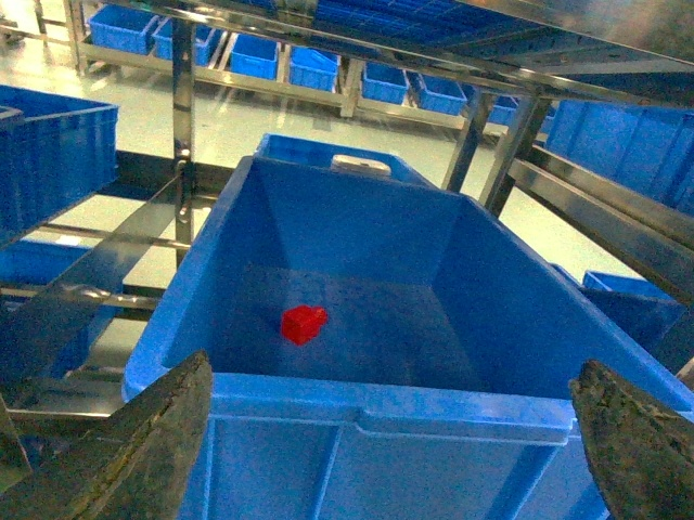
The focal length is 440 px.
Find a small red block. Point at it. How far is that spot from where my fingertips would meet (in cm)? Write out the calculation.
Where the fingertips would meet: pixel (393, 367), depth ≈ 10.1 cm
Small red block: pixel (305, 323), depth ≈ 52.2 cm
Ahead = object depth - fingertip depth = 52.2 - 10.1 = 42.1 cm
Right of the fingertips ≈ -6.9 cm
Down from the fingertips ≈ 4.2 cm
Distance = √(ahead² + right² + down²) = √(42.1² + (-6.9)² + 4.2²) = 42.9 cm
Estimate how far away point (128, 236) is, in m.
0.69
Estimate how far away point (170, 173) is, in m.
1.02
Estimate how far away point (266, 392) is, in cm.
21.0
